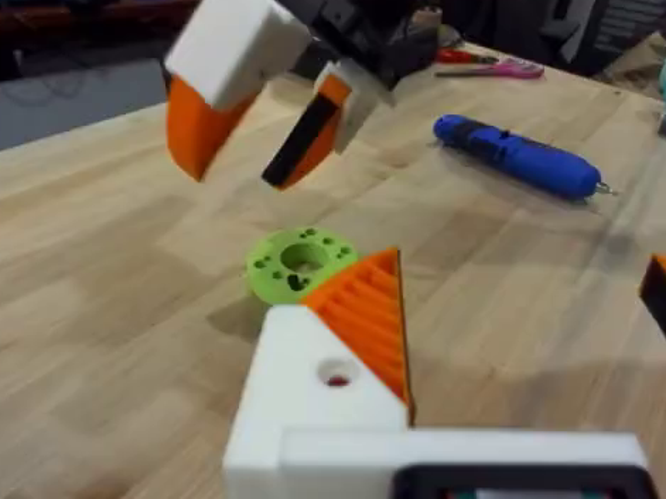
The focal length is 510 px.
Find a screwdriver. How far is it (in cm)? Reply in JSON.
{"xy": [539, 164], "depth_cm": 56.3}
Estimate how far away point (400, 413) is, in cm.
10.6
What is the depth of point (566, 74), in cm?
92.6
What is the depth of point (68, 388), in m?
0.319
